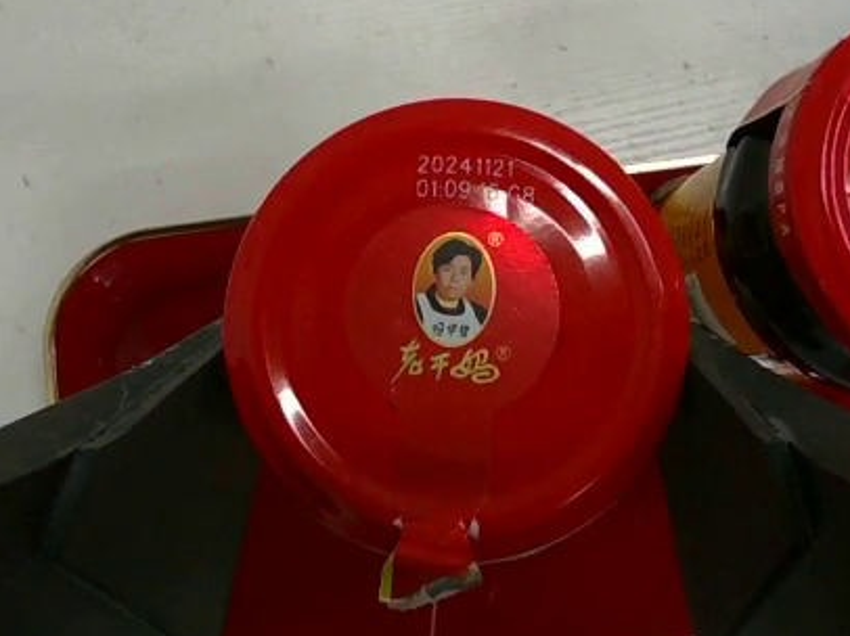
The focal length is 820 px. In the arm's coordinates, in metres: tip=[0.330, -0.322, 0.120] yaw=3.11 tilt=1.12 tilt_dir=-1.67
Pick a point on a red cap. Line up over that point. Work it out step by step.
Red cap: at (455, 319)
Where the gripper would land: (458, 326)
Gap right in the image ≈ -0.004 m
Gap up in the image ≈ -0.003 m
Image right, in the arm's axes = (cos(yaw), sin(yaw)) = (cos(3.11), sin(3.11)) = (-1.000, 0.032)
Image up, in the arm's axes = (-sin(yaw), cos(yaw)) = (-0.032, -1.000)
Move = gap right · image right + gap up · image up = -0.004 · (-1.000, 0.032) + (-0.003) · (-0.032, -1.000) = (0.004, 0.003) m
Goal = tip + move = (0.330, -0.322) + (0.004, 0.003) = (0.334, -0.319) m
Length of the move = √(0.004² + 0.003²) = 0.005 m
Lined up before the move (within 0.02 m)? 0.005 < 0.02, so yes
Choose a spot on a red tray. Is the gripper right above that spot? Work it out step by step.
Red tray: at (124, 298)
Where the gripper would land: (458, 326)
Gap right in the image ≈ -0.087 m
Gap up in the image ≈ 0.019 m
Image right, in the arm's axes = (cos(yaw), sin(yaw)) = (cos(3.11), sin(3.11)) = (-1.000, 0.032)
Image up, in the arm's axes = (-sin(yaw), cos(yaw)) = (-0.032, -1.000)
Move = gap right · image right + gap up · image up = -0.087 · (-1.000, 0.032) + 0.019 · (-0.032, -1.000) = (0.086, -0.022) m
Goal = tip + move = (0.330, -0.322) + (0.086, -0.022) = (0.416, -0.344) m
Length of the move = √(0.086² + (-0.022)²) = 0.089 m
Lined up (within 0.02 m)? 0.089 ≥ 0.02, so no
